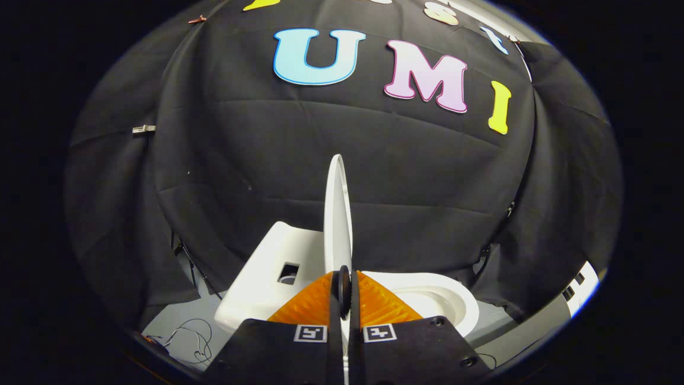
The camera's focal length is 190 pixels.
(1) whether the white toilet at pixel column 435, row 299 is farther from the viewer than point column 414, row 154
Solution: no
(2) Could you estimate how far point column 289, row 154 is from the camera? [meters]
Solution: approx. 0.659 metres
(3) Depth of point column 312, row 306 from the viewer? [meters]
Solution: approx. 0.091 metres
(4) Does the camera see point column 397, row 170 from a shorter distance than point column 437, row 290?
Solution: no
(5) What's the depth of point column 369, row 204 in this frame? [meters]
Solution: approx. 0.758 metres
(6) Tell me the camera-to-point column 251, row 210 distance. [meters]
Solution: approx. 0.731 metres
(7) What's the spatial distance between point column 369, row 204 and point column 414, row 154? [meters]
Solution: approx. 0.285 metres
